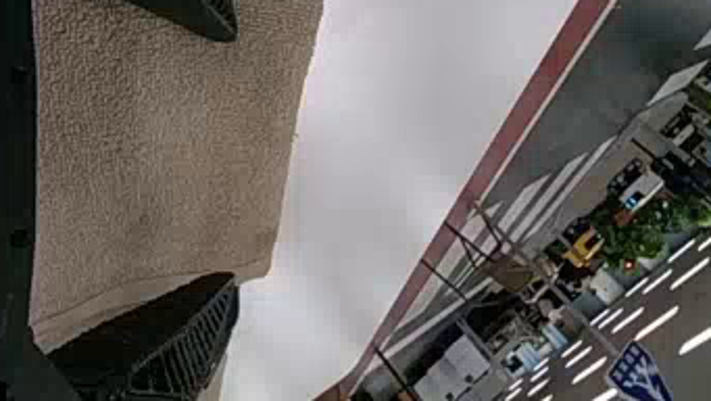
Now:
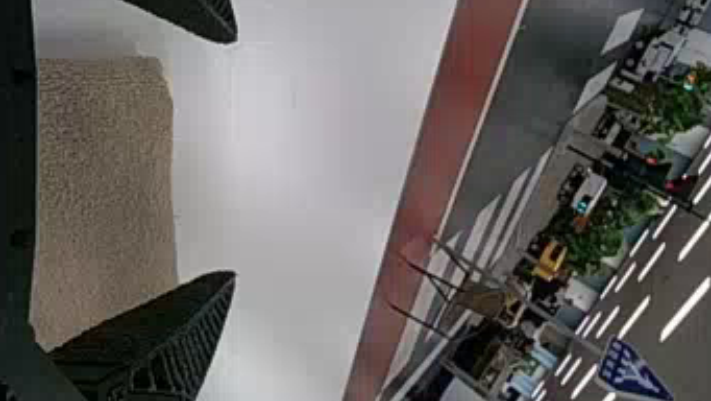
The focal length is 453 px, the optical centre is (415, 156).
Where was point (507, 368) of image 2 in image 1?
[516, 339]
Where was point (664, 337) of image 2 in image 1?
[683, 351]
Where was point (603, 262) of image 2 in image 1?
[638, 261]
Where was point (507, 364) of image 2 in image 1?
[517, 335]
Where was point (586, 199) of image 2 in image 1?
[637, 196]
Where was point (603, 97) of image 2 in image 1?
[683, 94]
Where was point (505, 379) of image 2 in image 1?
[512, 348]
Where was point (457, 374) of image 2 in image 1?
[467, 333]
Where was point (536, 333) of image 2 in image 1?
[553, 313]
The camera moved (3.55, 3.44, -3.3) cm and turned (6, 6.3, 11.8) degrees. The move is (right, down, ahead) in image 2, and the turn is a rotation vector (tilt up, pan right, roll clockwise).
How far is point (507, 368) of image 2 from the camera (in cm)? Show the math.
In image 1: (516, 339)
Lens distortion: small
With the camera's turn undone = (516, 339) rotated by (-6, -6.3, -11.8) degrees = (509, 371)
Disparity in y = 371 - 368 = 3 px, too small to triangulate
Depth by eye ≈ 900.7 cm
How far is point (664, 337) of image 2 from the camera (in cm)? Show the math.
In image 1: (683, 351)
Lens distortion: small
With the camera's turn undone = (683, 351) rotated by (-6, -6.3, -11.8) degrees = (667, 341)
Disparity in y = 341 - 337 = 4 px, too small to triangulate
Depth by eye ≈ 624.9 cm
